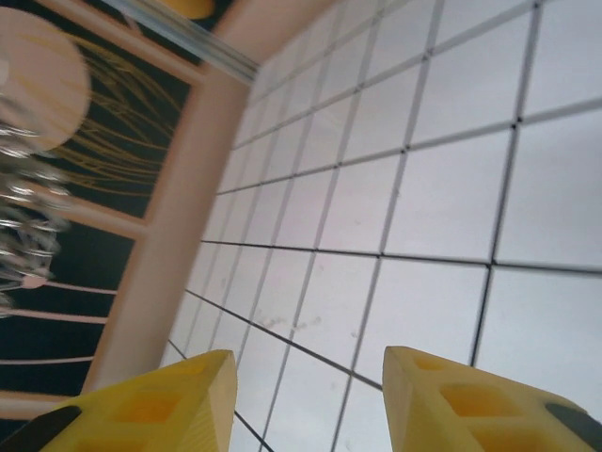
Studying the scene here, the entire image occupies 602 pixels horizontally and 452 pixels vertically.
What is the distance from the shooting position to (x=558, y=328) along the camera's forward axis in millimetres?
194

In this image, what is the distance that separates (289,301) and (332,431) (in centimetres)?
14.7

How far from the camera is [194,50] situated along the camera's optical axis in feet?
2.596

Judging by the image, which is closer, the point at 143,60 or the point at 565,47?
the point at 565,47

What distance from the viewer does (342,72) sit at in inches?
19.15

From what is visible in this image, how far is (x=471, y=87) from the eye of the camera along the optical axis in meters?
0.297

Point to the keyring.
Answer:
[15, 226]

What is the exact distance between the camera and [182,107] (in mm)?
788

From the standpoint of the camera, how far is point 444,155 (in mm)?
297

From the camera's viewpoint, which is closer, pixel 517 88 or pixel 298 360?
pixel 517 88

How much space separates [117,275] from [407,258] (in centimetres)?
61.3

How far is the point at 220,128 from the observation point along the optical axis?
0.826 m

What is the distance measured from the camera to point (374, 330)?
0.974 ft

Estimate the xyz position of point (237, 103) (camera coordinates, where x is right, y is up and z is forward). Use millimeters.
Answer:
(-145, 290, 848)

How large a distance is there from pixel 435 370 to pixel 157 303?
75.5 cm

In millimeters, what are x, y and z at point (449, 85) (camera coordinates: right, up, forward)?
(128, 125, 318)

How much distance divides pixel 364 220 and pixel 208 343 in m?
0.337

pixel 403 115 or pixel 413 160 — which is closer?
pixel 413 160
